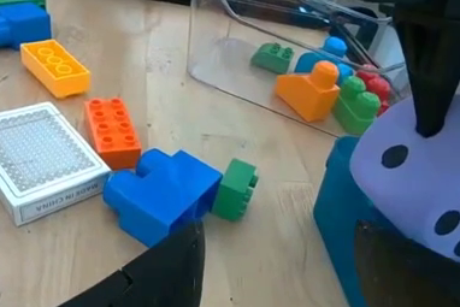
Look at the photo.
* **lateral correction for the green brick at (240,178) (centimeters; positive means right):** -1.1
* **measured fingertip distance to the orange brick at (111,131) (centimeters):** 22.5
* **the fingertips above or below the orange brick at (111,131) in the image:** below
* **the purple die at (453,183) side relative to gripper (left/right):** right
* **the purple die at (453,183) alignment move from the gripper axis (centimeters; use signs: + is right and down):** 10.4, 2.5
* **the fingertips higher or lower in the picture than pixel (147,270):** higher
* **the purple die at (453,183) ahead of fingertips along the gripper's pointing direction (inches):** 3.8
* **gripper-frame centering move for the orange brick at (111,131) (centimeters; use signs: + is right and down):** -11.1, 2.3
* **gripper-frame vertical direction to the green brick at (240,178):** down
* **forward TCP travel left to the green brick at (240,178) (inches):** 6.4
